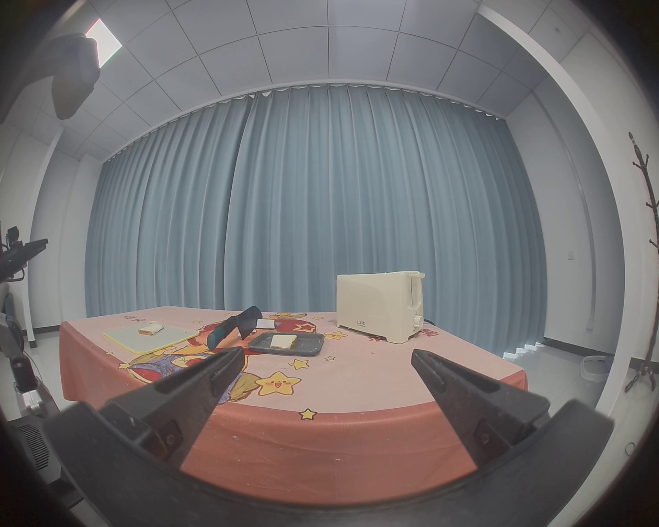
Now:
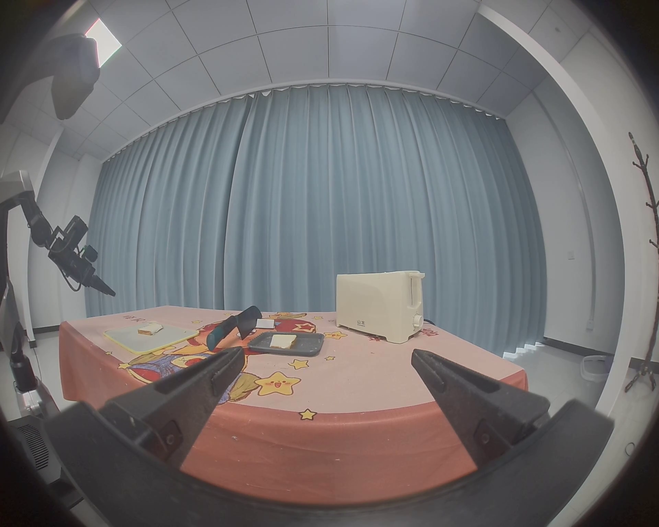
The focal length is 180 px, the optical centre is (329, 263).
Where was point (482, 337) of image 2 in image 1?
[482, 338]
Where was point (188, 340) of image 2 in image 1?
[189, 340]
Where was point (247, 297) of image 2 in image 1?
[248, 298]
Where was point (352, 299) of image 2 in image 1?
[352, 299]
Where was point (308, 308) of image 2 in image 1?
[308, 309]
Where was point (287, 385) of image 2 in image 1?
[287, 385]
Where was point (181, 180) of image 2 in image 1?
[181, 181]
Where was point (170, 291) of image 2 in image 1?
[170, 292]
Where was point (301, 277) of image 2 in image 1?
[302, 278]
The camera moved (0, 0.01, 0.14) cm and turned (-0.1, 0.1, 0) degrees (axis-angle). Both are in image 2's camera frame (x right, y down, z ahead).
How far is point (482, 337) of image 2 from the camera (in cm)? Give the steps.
Same point in image 1: (482, 338)
Lens distortion: too large to triangulate
Depth by eye ≈ 121.7 cm
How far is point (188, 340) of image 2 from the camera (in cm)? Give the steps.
Same point in image 1: (189, 340)
Lens distortion: too large to triangulate
Depth by eye ≈ 35.4 cm
